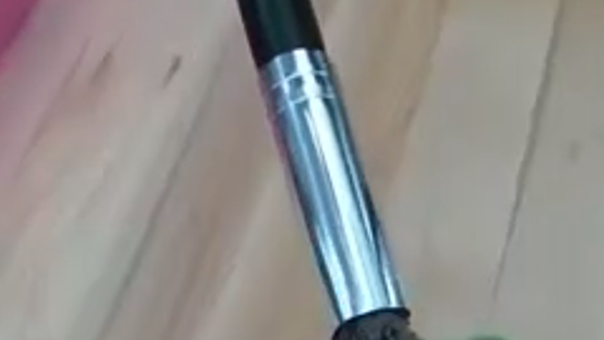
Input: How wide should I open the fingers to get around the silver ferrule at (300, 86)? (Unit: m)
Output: 0.010 m
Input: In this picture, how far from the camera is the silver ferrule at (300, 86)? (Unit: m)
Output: 0.123 m
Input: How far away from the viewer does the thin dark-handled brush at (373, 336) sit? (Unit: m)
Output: 0.102 m
